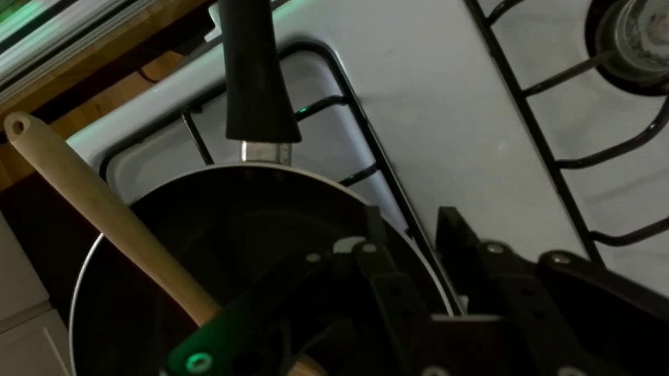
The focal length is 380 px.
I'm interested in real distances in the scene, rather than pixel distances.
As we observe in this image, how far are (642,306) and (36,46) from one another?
1.475ft

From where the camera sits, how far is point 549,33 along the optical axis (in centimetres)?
27.9

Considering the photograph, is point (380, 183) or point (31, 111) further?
point (31, 111)

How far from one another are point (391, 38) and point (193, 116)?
0.17 m

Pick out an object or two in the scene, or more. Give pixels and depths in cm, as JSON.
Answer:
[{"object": "handle", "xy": [256, 78], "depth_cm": 22.2}, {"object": "pan", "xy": [261, 219], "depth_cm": 27.2}]

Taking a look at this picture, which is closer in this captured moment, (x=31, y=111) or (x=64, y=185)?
(x=64, y=185)

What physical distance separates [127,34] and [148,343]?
28.6 centimetres

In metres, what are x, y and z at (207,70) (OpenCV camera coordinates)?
(-0.105, -0.096, 0.309)

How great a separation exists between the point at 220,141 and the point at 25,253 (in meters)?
1.60

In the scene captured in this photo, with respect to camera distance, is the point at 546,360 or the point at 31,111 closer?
the point at 546,360

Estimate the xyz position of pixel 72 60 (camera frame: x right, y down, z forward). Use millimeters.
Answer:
(-257, -126, 373)

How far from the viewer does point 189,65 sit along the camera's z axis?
314 mm

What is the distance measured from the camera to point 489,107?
27.9 cm

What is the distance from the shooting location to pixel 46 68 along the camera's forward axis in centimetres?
36.8

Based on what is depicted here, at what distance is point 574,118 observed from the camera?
0.910 feet

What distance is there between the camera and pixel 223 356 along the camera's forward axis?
0.267 ft

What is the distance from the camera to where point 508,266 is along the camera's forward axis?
11.4cm

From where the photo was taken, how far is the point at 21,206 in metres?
1.44
